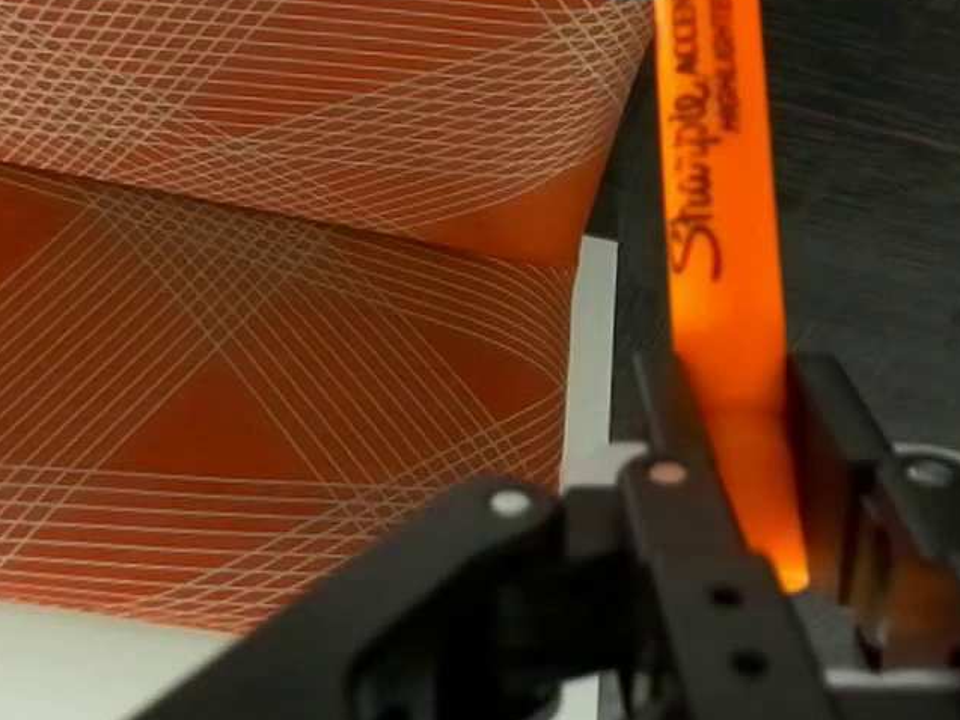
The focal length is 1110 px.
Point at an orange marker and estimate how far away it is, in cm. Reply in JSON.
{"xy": [719, 180], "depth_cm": 16.8}
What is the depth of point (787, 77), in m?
1.392
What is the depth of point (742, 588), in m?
0.099
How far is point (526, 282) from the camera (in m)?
0.985
